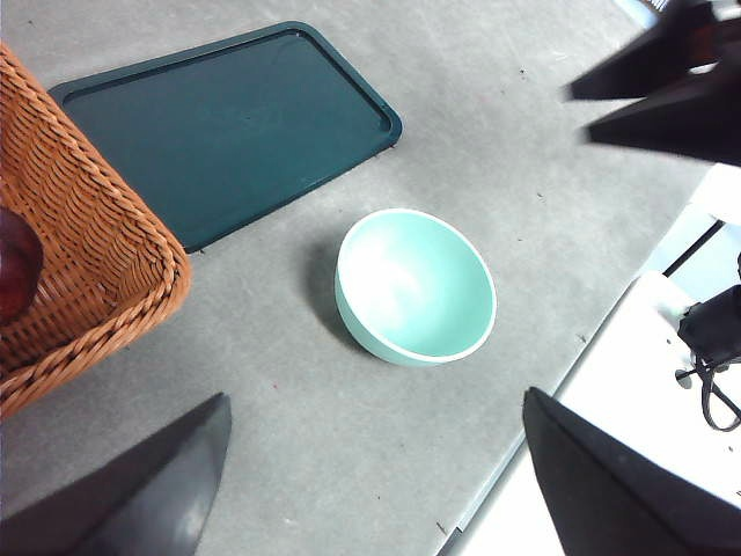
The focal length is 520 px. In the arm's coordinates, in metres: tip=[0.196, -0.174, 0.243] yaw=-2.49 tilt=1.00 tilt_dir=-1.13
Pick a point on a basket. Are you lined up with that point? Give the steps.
Basket: at (81, 255)
Spot straight below the gripper: (258, 548)
Error right in the picture ≈ -0.132 m
Error up in the picture ≈ 0.155 m
Picture right, in the arm's axes = (cos(yaw), sin(yaw)) = (cos(-2.49), sin(-2.49)) = (-0.795, -0.606)
Picture up, in the arm's axes = (-sin(yaw), cos(yaw)) = (0.606, -0.795)
Move = error right × picture right + error up × picture up = -0.132 × (-0.795, -0.606) + 0.155 × (0.606, -0.795) = (0.199, -0.043) m
Target = tip + move = (0.196, -0.174) + (0.199, -0.043) = (0.395, -0.217) m
Distance to move = √(0.199² + (-0.043)²) = 0.204 m
Lined up (within 0.02 m)? 0.204 ≥ 0.02, so no
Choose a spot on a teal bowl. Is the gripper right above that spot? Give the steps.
Teal bowl: at (417, 286)
Spot straight below the gripper: (258, 548)
Error right in the picture ≈ 0.104 m
Error up in the picture ≈ 0.197 m
Picture right, in the arm's axes = (cos(yaw), sin(yaw)) = (cos(-2.49), sin(-2.49)) = (-0.795, -0.606)
Picture up, in the arm's axes = (-sin(yaw), cos(yaw)) = (0.606, -0.795)
Move = error right × picture right + error up × picture up = 0.104 × (-0.795, -0.606) + 0.197 × (0.606, -0.795) = (0.037, -0.220) m
Target = tip + move = (0.196, -0.174) + (0.037, -0.220) = (0.233, -0.394) m
Distance to move = √(0.037² + (-0.220)²) = 0.223 m
Lined up (within 0.02 m)? 0.223 ≥ 0.02, so no
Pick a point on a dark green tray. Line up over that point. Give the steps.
Dark green tray: at (219, 116)
Spot straight below the gripper: (258, 548)
Error right in the picture ≈ -0.076 m
Error up in the picture ≈ 0.314 m
Picture right, in the arm's axes = (cos(yaw), sin(yaw)) = (cos(-2.49), sin(-2.49)) = (-0.795, -0.606)
Picture up, in the arm's axes = (-sin(yaw), cos(yaw)) = (0.606, -0.795)
Move = error right × picture right + error up × picture up = -0.076 × (-0.795, -0.606) + 0.314 × (0.606, -0.795) = (0.251, -0.204) m
Target = tip + move = (0.196, -0.174) + (0.251, -0.204) = (0.447, -0.378) m
Distance to move = √(0.251² + (-0.204)²) = 0.323 m
Lined up to begin with (within 0.02 m)? 0.323 ≥ 0.02, so no
